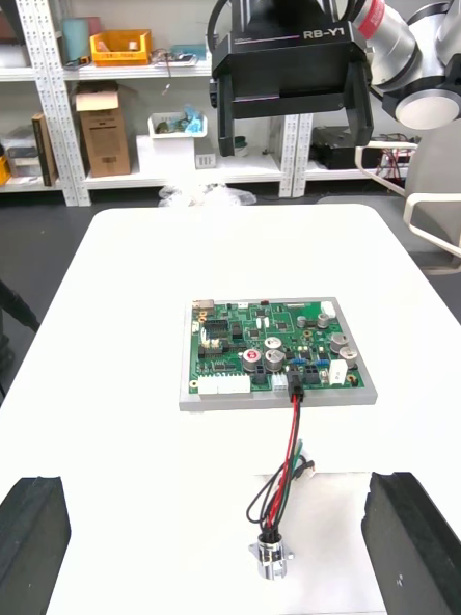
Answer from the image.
(1) Quick sanity check: the spot at pixel (x=251, y=50) more than 20 cm out from the camera?
Solution: yes
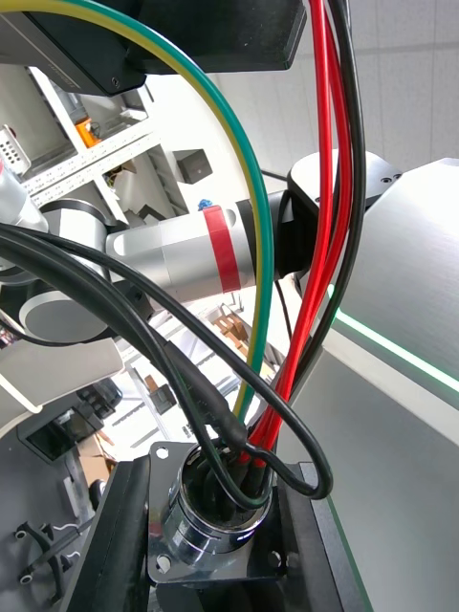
(2) Quick sanity check: the spot at pixel (x=65, y=415) more than 150 cm out from the camera?
Solution: yes
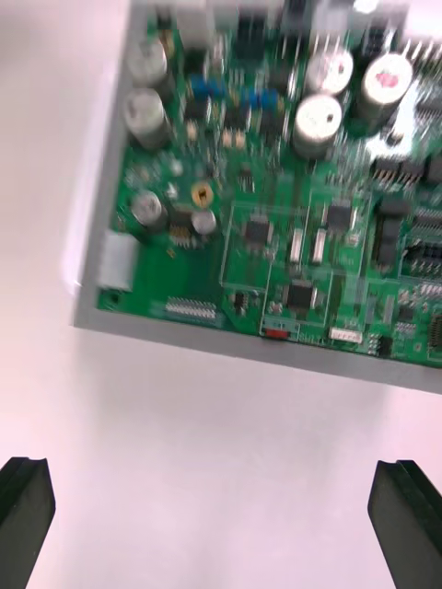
(3) Quick sanity check: the spot at pixel (x=98, y=369) more than 69 cm out from the camera?
Solution: no
